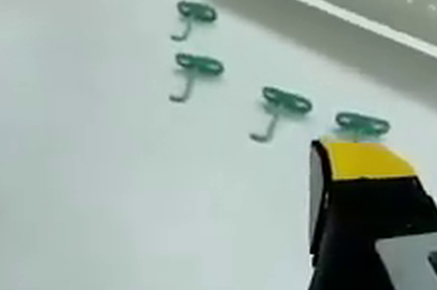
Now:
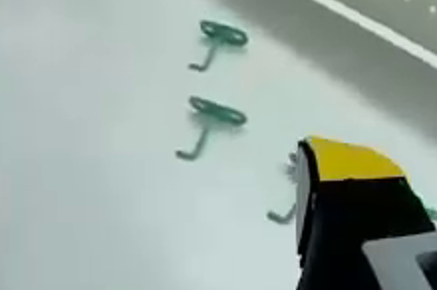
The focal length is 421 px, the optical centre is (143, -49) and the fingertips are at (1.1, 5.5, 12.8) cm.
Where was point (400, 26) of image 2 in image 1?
[365, 11]
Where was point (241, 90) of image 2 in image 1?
[217, 53]
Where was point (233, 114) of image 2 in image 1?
[213, 65]
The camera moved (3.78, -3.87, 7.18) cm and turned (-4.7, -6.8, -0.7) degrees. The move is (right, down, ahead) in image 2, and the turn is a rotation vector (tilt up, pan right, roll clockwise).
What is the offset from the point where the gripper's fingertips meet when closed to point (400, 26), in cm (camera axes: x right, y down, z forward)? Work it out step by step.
Match in image 1: (365, 11)
Lens distortion: too large to triangulate
Depth by eye ≈ 30.1 cm
Right of the camera ≈ 21.4 cm
Down from the camera ≈ 6.3 cm
From the fingertips = (right, down, depth) - fingertips = (21.4, 6.3, 30.1) - (1.1, 5.5, 12.8) = (20.3, 0.8, 17.3) cm
Would closing now pinch that exact spot? no
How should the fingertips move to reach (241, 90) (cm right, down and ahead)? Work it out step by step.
Match in image 1: (217, 53)
Lens distortion: large, but it mostly cancels out here
Corrected for the turn = (217, 53) rotated by (4.7, 6.8, 0.7) degrees = (267, 21)
Disparity in y = 21 - 90 = -69 px
Pixels from centre = 21 - (-49) = 70 px
Depth = (focal length × move down - pixels from centre × move ahead) / disparity = (421 × (-3.87) - 70 × 7.18) / (-69) = (-1629.27 - 502.6) / (-69) = -2131.87 / (-69) = 30.9 cm
Right of the camera ≈ 7.6 cm
Down from the camera ≈ 10.8 cm
From the fingertips = (right, down, depth) - fingertips = (7.6, 10.8, 30.9) - (1.1, 5.5, 12.8) = (6.5, 5.3, 18.1) cm
Would closing now pinch that exact spot? no
